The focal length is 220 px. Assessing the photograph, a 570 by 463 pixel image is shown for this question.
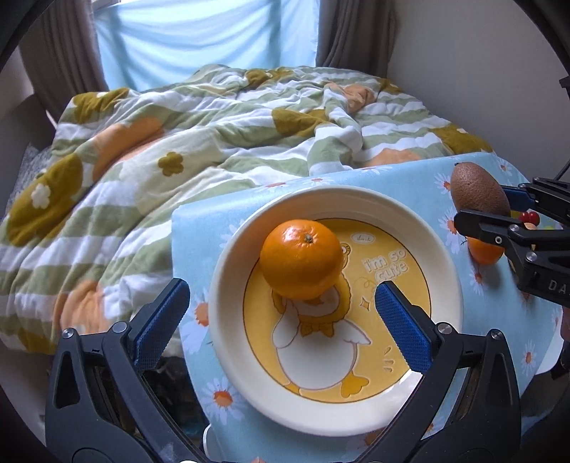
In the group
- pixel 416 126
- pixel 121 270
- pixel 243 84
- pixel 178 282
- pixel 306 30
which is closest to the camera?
pixel 178 282

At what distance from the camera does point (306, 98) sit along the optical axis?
727 mm

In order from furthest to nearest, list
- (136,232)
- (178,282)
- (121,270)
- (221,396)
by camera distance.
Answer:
(136,232)
(121,270)
(221,396)
(178,282)

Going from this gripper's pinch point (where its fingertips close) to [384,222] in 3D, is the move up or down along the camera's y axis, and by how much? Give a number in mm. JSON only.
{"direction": "up", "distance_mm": 31}

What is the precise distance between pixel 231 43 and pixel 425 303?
142.0 centimetres

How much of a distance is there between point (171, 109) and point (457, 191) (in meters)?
0.739

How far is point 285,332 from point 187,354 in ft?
0.267

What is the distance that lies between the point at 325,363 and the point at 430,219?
0.645 feet

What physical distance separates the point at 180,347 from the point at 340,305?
29.1cm

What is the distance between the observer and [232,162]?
52.0 centimetres

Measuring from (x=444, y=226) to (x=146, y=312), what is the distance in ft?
0.947

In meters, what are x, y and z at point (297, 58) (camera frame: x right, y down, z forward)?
(0.090, -1.042, 1.158)

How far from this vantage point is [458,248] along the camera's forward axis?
196mm

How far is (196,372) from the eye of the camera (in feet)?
0.423

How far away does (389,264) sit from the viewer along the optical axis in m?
0.179

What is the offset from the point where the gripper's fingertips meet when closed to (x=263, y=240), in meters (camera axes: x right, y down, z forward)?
(-0.016, -0.016, 0.047)

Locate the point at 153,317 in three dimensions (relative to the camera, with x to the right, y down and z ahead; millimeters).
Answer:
(-54, 41, 72)

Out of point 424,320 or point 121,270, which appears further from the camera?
point 121,270

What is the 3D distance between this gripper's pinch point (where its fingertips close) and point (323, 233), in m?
0.040

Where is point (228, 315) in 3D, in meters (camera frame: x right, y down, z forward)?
(-0.038, 0.067, 0.137)

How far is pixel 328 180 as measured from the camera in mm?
252

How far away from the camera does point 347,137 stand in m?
0.470

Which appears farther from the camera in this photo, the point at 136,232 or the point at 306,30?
the point at 306,30

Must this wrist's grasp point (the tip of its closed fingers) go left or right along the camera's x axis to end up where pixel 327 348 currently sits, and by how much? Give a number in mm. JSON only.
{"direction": "right", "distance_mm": 33}

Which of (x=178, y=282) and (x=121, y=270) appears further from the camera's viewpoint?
(x=121, y=270)

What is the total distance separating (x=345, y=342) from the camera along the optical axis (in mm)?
143

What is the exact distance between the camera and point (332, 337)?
14.6 cm
